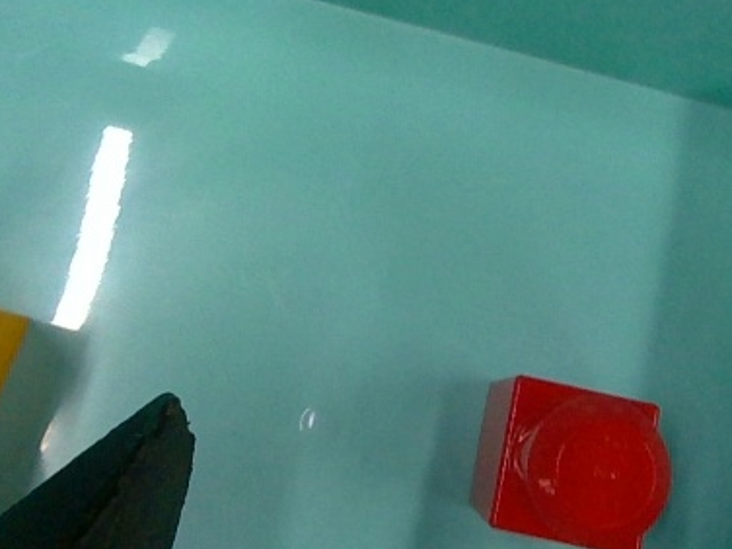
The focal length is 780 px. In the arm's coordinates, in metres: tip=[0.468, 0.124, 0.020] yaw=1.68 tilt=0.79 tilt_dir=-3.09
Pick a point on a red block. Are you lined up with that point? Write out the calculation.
Red block: at (573, 464)
Going straight down, the gripper lands at: (450, 454)
Offset right in the image ≈ 0.018 m
Offset up in the image ≈ -0.003 m
Image right, in the arm's axes = (cos(yaw), sin(yaw)) = (cos(1.68), sin(1.68)) = (-0.109, 0.994)
Image up, in the arm's axes = (-sin(yaw), cos(yaw)) = (-0.994, -0.109)
Move = offset right · image right + offset up · image up = 0.018 · (-0.109, 0.994) + (-0.003) · (-0.994, -0.109) = (0.001, 0.018) m
New position = tip + move = (0.468, 0.124) + (0.001, 0.018) = (0.469, 0.142) m
Distance to move = √(0.001² + 0.018²) = 0.018 m
Lined up (within 0.02 m)? 0.018 < 0.02, so yes
